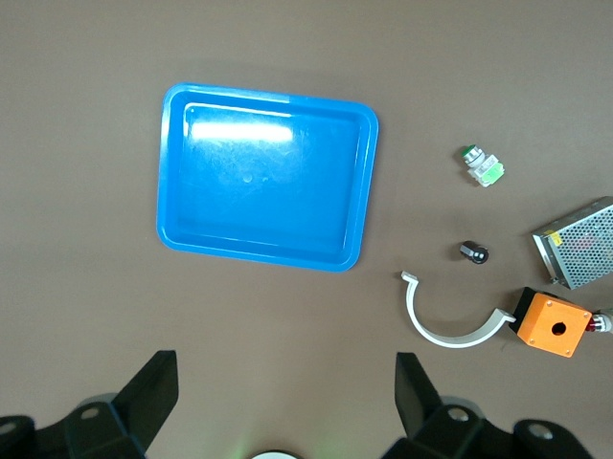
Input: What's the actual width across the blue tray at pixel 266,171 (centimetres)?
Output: 33.0
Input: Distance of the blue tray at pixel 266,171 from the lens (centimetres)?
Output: 60.4
